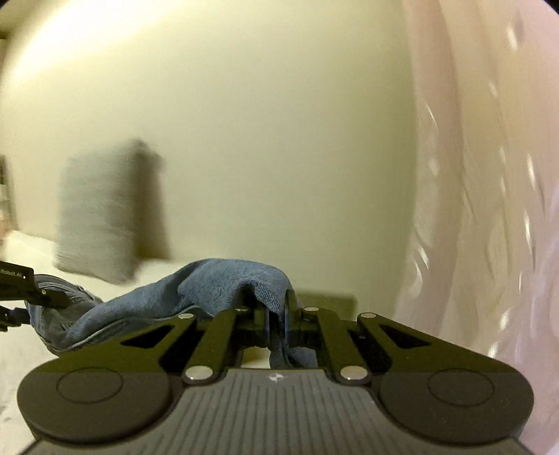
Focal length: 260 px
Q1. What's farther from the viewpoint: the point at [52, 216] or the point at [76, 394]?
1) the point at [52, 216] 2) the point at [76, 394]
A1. 1

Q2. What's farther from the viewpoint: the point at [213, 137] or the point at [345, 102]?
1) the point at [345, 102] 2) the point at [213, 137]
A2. 2

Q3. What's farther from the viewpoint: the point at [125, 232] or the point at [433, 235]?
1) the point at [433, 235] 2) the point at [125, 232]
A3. 2

